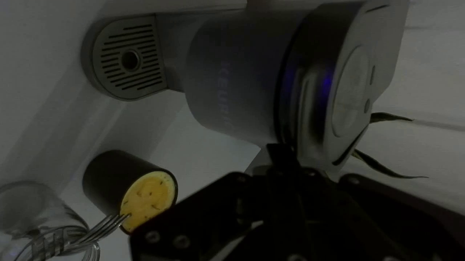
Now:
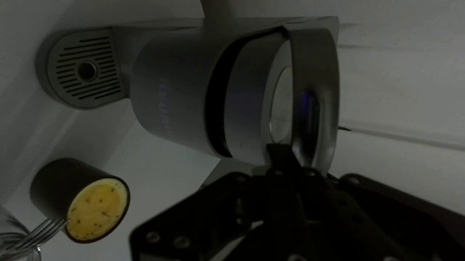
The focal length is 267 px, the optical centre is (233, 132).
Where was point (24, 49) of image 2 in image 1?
[70, 40]
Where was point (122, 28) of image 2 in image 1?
[164, 13]
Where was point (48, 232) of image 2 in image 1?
[108, 228]
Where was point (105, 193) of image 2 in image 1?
[154, 186]
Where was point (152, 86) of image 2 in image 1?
[208, 72]
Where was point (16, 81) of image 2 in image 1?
[65, 73]
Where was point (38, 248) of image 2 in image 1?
[98, 243]
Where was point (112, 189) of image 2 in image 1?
[161, 182]
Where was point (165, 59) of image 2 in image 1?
[222, 42]
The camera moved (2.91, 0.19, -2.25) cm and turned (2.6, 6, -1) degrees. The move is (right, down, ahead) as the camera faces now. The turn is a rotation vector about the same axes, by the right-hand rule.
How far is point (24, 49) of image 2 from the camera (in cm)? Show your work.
Match in image 1: (70, 40)
Lens distortion: small
Without the rotation = (70, 40) rotated by (-2.6, -6, 1) degrees = (33, 44)
Disparity in x = 33 - 24 = 9 px, too small to triangulate
Estimated depth ~ 31.5 cm
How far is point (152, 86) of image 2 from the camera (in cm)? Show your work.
Match in image 1: (208, 72)
Lens distortion: small
Without the rotation = (208, 72) rotated by (-2.6, -6, 1) degrees = (181, 83)
Disparity in x = 181 - 152 = 29 px
Pixels from centre = 181 - 233 = -52 px
Depth = (focal length * move right - pixels from centre * move ahead) / disparity = (267 * 2.91 - (-52) * (-2.25)) / 29 = (776.97 - 117) / 29 = 659.97 / 29 = 22.8 cm
